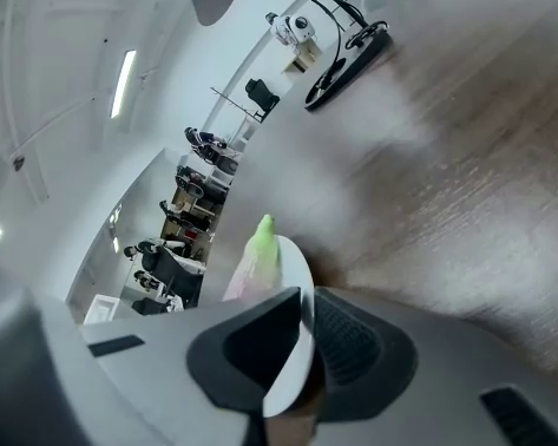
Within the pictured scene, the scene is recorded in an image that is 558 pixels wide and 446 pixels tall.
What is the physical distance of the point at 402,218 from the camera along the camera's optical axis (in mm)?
91

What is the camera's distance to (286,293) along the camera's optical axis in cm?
10.1

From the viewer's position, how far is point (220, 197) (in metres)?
4.37

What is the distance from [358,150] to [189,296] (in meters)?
2.28

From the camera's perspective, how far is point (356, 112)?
0.565 ft

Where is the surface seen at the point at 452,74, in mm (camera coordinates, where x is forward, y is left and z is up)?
(73, -137, 120)

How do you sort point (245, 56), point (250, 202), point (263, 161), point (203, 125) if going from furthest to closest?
1. point (203, 125)
2. point (245, 56)
3. point (263, 161)
4. point (250, 202)

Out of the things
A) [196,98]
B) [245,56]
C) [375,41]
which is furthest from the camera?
[196,98]

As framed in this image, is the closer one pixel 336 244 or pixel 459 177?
pixel 459 177

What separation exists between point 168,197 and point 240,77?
11.673 feet

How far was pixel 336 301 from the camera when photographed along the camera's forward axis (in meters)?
0.09

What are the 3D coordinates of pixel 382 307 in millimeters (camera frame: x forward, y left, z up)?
(72, -47, -41)

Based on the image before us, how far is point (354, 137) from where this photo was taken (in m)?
0.16

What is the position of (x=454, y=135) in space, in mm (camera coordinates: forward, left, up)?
(71, -109, 54)

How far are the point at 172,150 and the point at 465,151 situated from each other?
5.48 m

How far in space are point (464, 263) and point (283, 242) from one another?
124 mm

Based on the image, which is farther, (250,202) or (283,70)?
(283,70)

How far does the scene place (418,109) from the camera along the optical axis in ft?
0.33

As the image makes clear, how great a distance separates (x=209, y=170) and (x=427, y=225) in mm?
5238

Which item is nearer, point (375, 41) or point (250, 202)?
point (375, 41)

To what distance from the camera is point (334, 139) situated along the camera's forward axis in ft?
0.62

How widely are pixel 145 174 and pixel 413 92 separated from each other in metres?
5.55

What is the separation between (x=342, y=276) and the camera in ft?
0.38
